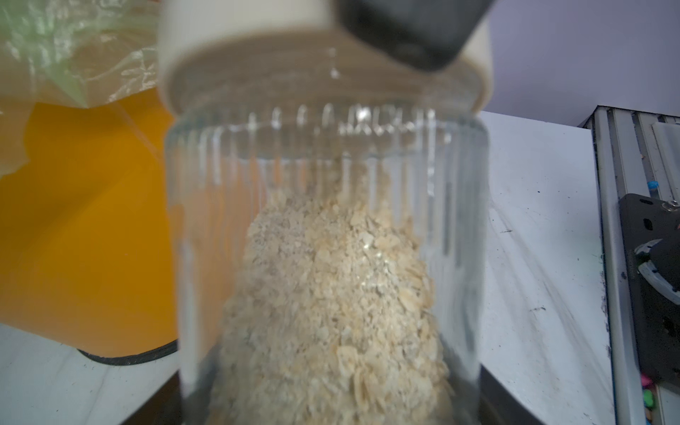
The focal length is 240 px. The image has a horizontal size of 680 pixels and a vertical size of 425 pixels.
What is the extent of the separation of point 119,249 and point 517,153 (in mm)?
461

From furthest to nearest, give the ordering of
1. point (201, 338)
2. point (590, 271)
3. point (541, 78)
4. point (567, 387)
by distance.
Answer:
point (541, 78), point (590, 271), point (567, 387), point (201, 338)

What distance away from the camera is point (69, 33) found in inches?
3.53

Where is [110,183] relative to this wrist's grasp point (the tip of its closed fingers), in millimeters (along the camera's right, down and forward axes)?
(-118, -63, 30)

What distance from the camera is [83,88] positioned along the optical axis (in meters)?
0.098

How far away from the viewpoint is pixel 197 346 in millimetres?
60

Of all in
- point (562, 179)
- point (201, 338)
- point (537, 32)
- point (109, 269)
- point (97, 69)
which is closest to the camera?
point (201, 338)

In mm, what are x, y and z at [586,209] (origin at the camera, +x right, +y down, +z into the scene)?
(296, 0, 280)

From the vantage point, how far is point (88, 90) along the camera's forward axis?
9.9 cm

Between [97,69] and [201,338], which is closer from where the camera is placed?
[201,338]

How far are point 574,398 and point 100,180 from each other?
33.3cm

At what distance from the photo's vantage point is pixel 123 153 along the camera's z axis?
0.408ft

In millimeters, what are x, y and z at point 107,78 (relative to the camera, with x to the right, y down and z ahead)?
(-97, -52, 101)

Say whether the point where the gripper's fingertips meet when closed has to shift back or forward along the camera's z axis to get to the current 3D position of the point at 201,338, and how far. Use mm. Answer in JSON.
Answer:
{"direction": "back", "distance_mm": 34}

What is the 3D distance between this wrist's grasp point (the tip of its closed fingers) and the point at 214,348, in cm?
5.1

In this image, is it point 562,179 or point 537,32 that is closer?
point 562,179

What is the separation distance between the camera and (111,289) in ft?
0.508

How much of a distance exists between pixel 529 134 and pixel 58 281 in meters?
0.546

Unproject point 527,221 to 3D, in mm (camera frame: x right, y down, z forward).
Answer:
(223, 14, 276)

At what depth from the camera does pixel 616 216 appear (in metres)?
0.269

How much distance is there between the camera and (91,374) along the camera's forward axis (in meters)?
0.218

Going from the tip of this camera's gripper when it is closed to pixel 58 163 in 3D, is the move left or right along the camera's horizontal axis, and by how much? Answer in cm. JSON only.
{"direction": "left", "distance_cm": 12.3}

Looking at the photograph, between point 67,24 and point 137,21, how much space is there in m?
0.022

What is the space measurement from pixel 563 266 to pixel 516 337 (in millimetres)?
94

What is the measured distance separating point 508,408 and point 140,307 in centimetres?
22.2

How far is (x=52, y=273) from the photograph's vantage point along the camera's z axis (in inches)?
5.11

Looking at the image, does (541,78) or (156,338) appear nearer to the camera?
(156,338)
